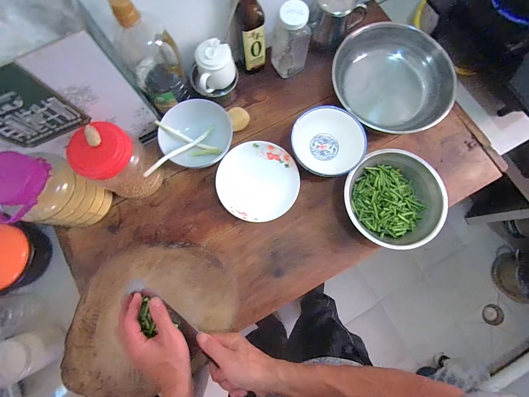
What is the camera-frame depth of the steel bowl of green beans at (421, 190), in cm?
58.6
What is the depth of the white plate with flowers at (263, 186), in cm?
60.5
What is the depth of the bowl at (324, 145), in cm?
59.9
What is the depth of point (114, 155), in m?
0.47
